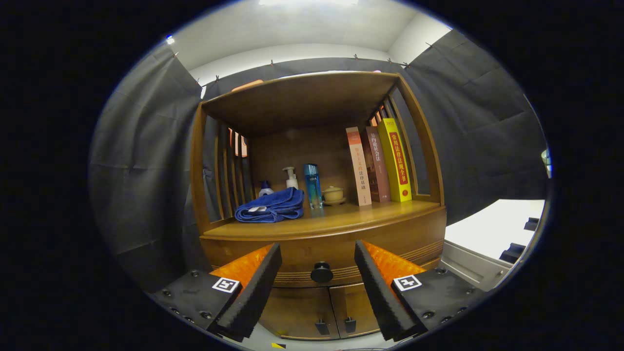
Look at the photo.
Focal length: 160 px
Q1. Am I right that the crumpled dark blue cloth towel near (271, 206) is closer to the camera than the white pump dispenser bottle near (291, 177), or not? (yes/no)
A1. yes

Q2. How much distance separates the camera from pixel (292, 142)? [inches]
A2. Maybe 27 in.

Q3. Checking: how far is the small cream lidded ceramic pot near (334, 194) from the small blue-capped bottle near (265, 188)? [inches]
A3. Around 11 in, point to point.

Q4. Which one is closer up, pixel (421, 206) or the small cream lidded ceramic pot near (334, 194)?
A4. Pixel (421, 206) is nearer.

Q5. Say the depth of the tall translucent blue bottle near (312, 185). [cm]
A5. I'd say 62 cm.

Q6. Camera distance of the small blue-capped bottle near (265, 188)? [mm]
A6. The depth is 636 mm.

